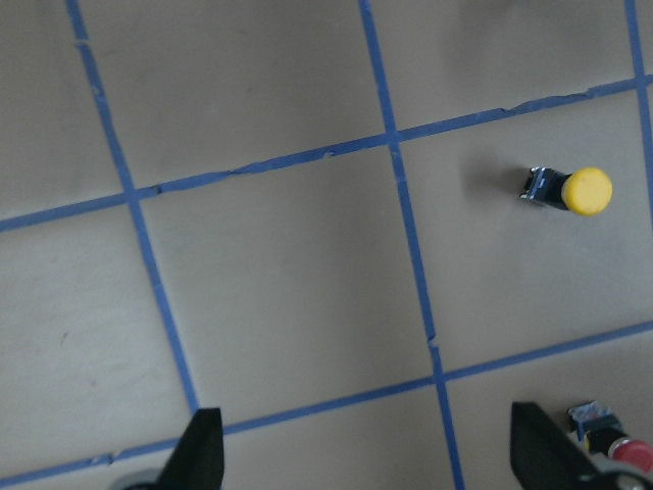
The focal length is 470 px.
Right now, the yellow button is 0.30 m from the gripper tips.
